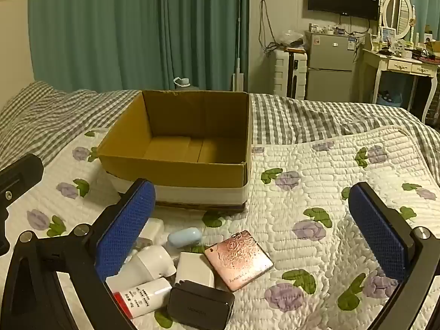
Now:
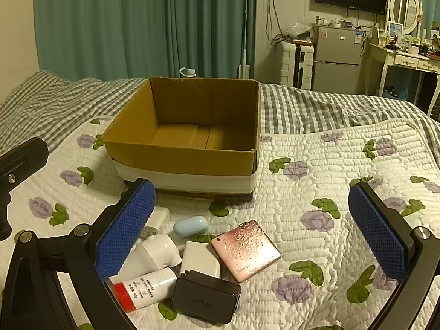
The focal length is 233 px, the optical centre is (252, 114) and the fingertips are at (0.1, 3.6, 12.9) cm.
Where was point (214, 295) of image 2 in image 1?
[208, 304]
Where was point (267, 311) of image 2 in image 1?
[260, 319]
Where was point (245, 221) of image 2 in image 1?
[238, 232]
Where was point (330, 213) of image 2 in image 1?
[322, 222]
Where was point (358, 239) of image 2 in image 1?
[350, 247]
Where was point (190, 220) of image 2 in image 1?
[184, 231]
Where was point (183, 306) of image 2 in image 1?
[178, 315]
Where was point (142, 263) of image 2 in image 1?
[138, 274]
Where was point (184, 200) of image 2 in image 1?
[178, 212]
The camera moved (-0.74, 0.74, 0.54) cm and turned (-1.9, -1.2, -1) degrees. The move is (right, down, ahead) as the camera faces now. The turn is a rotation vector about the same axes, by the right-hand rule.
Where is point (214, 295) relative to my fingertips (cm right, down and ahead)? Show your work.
Same point in image 1: (208, 304)
Lens distortion: too large to triangulate
Depth by eye ≈ 18.1 cm
Right of the camera ≈ -3.9 cm
Down from the camera ≈ 18.5 cm
Offset = (right, down, depth) - fingertips = (-3.9, 18.5, 18.1) - (0.1, 3.6, 12.9) = (-4.0, 14.9, 5.2) cm
Between the fingers? no
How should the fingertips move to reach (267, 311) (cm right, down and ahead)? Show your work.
Same point in image 1: (260, 319)
Lens distortion: too large to triangulate
Depth by eye ≈ 18.9 cm
Right of the camera ≈ 1.7 cm
Down from the camera ≈ 21.9 cm
Offset = (right, down, depth) - fingertips = (1.7, 21.9, 18.9) - (0.1, 3.6, 12.9) = (1.6, 18.3, 6.0) cm
Between the fingers? no
